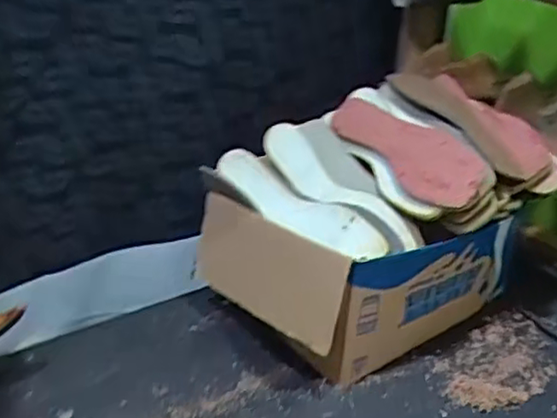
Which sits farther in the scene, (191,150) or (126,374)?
(191,150)

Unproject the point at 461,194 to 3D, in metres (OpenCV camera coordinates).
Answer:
(0.204, -0.016, 0.719)

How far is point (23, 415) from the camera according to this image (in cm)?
70.0

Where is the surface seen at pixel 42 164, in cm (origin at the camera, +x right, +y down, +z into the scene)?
(-31.7, -6.0, 88.3)

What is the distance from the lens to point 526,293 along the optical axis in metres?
0.95

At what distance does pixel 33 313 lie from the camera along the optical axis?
0.95 m

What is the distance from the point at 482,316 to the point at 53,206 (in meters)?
0.62

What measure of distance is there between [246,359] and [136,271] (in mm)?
273

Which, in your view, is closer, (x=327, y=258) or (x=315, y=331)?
(x=327, y=258)

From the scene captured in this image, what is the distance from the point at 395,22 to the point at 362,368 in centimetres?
52.1

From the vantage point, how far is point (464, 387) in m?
0.76

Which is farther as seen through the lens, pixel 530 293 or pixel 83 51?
pixel 530 293

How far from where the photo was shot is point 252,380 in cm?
80.9

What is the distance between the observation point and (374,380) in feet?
2.53

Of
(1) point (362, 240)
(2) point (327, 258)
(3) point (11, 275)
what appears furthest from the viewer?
(3) point (11, 275)

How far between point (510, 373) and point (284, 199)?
36.4 centimetres

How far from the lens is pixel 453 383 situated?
773 mm

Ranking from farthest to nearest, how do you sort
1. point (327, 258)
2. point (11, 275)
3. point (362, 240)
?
point (11, 275) > point (327, 258) > point (362, 240)

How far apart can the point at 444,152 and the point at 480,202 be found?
0.253 ft

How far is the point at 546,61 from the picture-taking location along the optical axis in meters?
1.15

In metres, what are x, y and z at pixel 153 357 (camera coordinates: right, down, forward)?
(-0.149, 0.178, 0.784)

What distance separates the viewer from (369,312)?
28.44 inches

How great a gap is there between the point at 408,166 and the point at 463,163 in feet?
0.21
